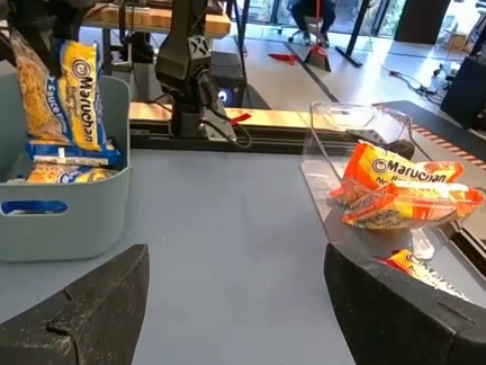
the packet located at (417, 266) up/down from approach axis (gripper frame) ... Down 15.8 centimetres.
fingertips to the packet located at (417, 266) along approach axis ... 26.3 centimetres.
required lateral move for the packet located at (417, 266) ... Right.
